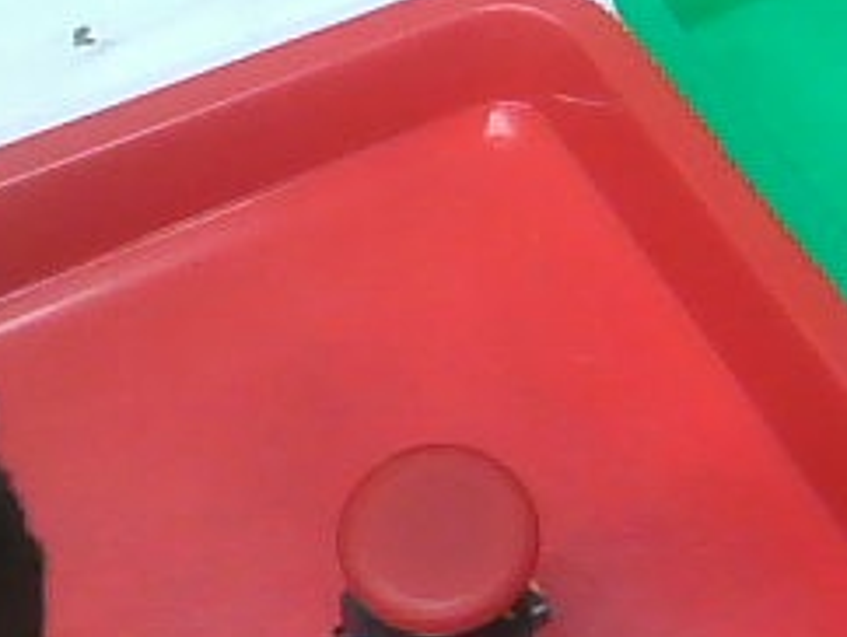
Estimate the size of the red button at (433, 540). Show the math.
Actual size ~ 3.7 cm
Endpoints: (337, 540), (537, 540)
Apparent size = 537 - 337 = 200 px
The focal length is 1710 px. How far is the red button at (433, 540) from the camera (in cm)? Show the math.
Depth = focal length * actual size / apparent size = 1710 * 3.7 / 200 = 31.6 cm
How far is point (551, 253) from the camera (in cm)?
45.5
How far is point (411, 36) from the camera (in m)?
0.465
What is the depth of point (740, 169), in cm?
44.6
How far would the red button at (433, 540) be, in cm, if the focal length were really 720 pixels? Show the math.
Depth = focal length * actual size / apparent size = 720 * 3.7 / 200 = 13.3 cm
